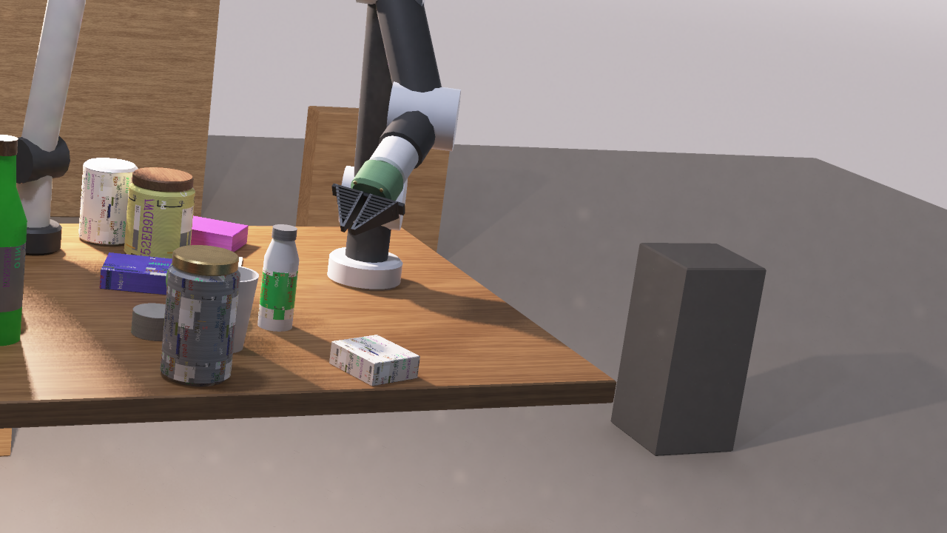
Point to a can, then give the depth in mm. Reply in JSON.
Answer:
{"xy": [105, 200], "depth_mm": 2222}

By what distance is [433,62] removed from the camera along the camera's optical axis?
202.0cm

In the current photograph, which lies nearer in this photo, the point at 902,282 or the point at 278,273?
the point at 278,273

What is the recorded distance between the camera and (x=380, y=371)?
1.85m

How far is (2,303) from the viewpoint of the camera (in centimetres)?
179.8

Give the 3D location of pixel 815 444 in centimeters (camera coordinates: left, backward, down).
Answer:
(-86.0, -407.9, 44.7)

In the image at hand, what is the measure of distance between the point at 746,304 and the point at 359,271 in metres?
1.83

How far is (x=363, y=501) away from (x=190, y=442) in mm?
446

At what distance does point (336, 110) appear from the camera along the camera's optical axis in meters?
4.91

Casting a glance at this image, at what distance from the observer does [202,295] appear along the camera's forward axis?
5.695ft

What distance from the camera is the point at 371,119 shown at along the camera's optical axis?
212.0 centimetres

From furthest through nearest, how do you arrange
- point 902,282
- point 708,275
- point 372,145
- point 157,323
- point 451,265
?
point 902,282, point 708,275, point 451,265, point 372,145, point 157,323

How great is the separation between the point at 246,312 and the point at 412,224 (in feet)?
10.55

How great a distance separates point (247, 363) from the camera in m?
1.86

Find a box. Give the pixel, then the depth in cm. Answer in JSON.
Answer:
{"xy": [374, 360], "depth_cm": 184.6}

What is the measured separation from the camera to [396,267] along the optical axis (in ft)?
7.28

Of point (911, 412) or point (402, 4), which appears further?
point (911, 412)

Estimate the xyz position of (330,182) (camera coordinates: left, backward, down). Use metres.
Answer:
(0.435, -4.931, -0.255)

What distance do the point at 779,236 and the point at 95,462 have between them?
11.600 ft
